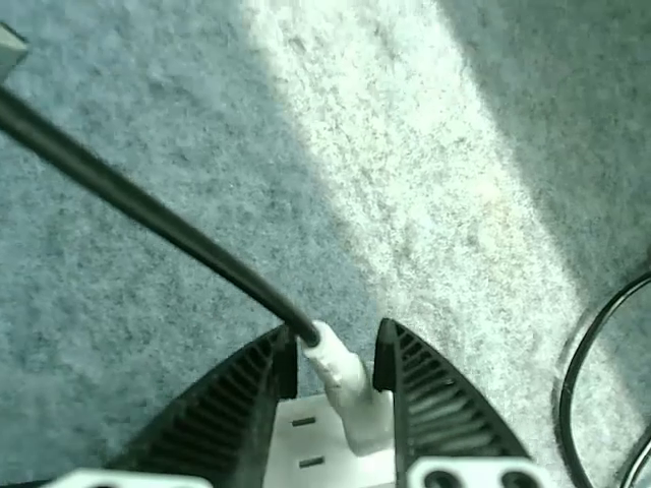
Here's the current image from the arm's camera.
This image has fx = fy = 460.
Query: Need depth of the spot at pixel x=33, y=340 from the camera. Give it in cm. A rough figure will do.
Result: 13 centimetres
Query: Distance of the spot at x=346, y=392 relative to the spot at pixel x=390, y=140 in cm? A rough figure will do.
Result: 9 centimetres
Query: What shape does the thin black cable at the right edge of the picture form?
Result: It forms a curved loop.
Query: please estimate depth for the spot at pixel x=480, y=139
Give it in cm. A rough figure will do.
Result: 18 centimetres
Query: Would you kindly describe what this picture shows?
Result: The picture shows two black ribbed gripper fingers around a white connector on a dark cable, above a white slotted object, with a grey-blue speckled surface crossed by a band of bright light.
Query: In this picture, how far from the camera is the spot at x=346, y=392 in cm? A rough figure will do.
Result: 11 centimetres
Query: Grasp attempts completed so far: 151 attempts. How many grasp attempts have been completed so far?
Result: A total of 151 grasp attempts have been completed.
